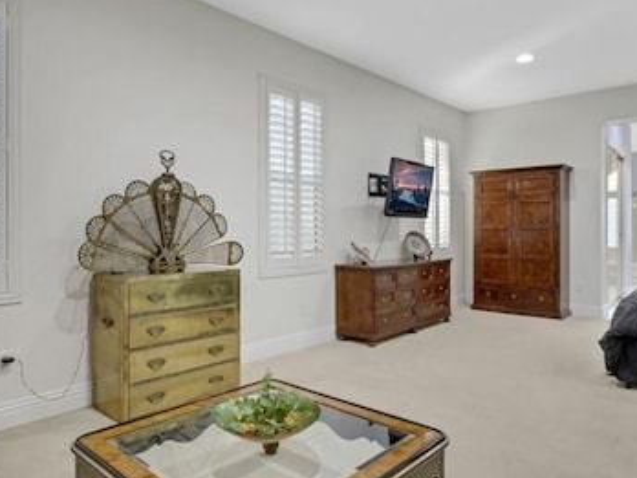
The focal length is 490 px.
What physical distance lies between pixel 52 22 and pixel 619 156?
7487mm

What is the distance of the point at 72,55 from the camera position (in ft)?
9.94

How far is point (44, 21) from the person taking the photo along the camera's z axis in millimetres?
2910

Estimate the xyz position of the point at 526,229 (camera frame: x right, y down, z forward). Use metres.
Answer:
(2.69, -0.13, 6.42)

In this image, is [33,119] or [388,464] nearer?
[388,464]

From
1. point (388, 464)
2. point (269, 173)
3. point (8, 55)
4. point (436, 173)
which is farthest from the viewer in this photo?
point (436, 173)

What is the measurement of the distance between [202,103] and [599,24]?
3448 mm

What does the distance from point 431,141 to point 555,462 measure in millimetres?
4769

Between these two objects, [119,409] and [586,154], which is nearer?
[119,409]

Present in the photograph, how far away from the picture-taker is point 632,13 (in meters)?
3.99

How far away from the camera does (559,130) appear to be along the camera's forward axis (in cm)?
658

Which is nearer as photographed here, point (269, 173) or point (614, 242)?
point (269, 173)

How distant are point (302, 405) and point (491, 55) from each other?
440 cm

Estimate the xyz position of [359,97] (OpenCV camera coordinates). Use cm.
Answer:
(45, -155, 534)

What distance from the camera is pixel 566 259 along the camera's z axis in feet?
21.1

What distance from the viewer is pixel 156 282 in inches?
114

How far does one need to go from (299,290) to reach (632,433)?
275cm

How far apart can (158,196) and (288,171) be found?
4.95 feet

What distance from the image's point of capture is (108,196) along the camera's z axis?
313cm

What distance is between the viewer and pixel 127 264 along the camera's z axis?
10.9 feet

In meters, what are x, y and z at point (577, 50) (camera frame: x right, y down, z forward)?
(2.55, -1.87, 4.84)

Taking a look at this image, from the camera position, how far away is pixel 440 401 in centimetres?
328

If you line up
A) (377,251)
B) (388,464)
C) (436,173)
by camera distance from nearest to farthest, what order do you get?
(388,464)
(377,251)
(436,173)
